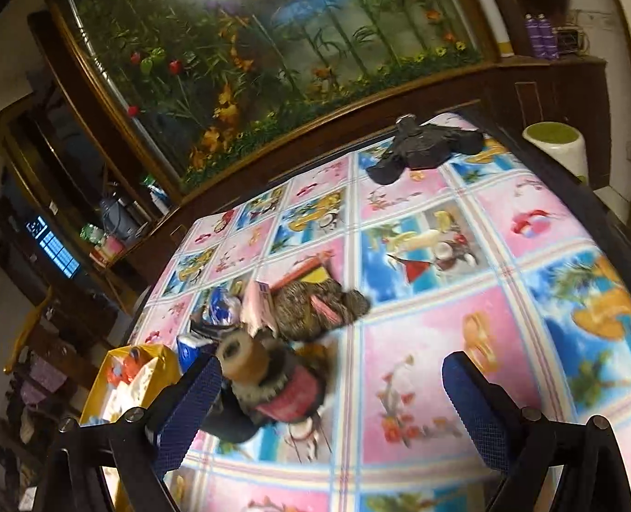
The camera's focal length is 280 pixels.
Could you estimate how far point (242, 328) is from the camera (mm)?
It's roughly 272 mm from the lens.
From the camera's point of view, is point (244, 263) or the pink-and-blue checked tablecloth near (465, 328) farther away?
I'd go with point (244, 263).
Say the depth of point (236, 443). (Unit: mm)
Around 213 mm.
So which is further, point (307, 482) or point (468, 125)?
Point (468, 125).
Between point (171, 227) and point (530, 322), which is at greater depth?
Point (171, 227) lies farther out.
